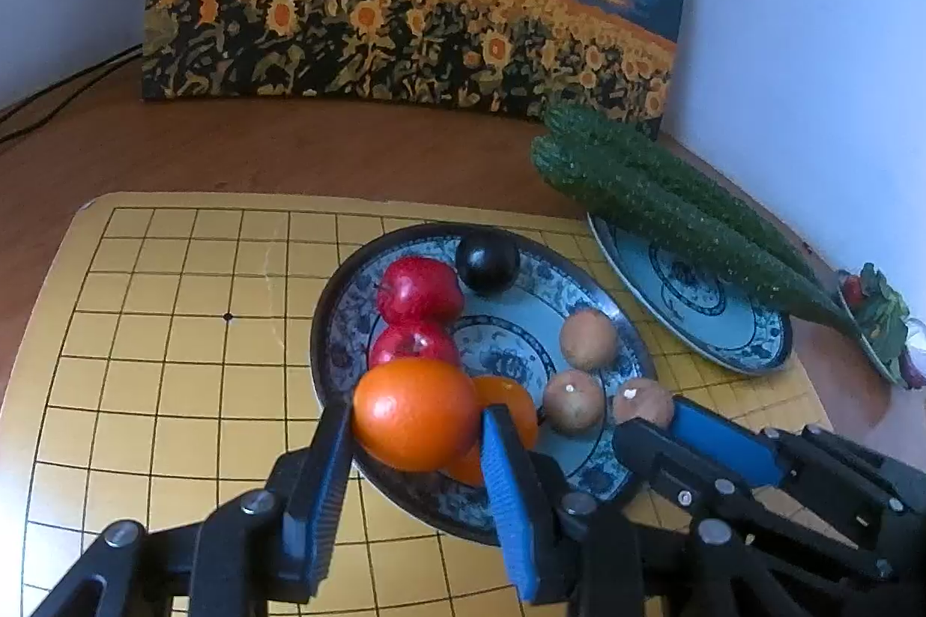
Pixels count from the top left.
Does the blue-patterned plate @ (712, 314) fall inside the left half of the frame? No
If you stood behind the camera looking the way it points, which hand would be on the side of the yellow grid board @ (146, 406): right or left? Left
